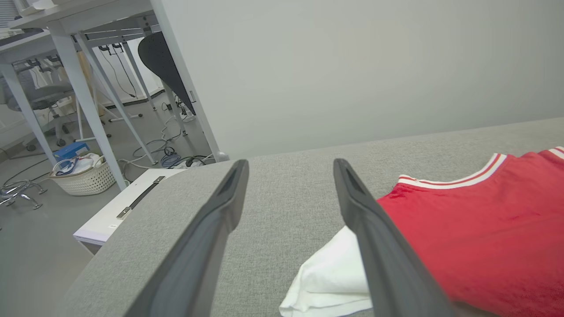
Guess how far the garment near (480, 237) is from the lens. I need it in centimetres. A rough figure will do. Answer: 18
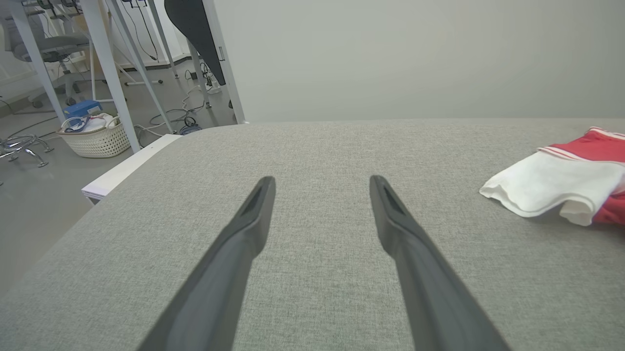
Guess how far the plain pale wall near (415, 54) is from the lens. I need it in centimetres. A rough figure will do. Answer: 55
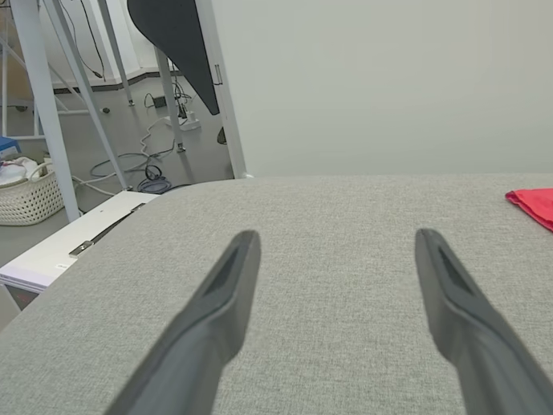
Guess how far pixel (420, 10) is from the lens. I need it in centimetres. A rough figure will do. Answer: 57
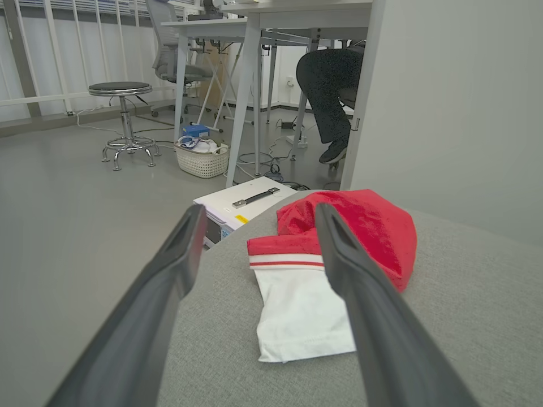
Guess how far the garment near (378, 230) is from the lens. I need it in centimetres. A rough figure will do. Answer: 34
